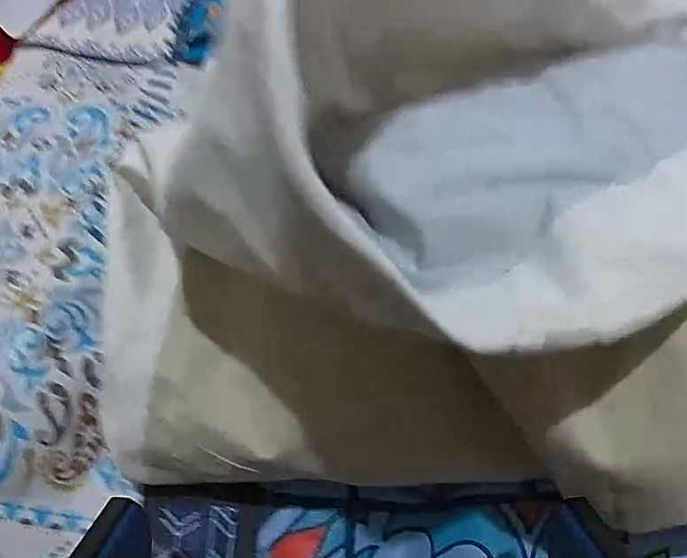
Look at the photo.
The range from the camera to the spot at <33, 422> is 5.4 inches.
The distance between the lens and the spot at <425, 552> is 5.8 inches.
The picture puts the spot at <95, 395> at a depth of 5.8 inches.
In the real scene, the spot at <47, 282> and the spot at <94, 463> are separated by 2.3 inches, point to point.
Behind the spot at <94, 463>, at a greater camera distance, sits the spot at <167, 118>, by 2.9 inches.
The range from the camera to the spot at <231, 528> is 5.9 inches.
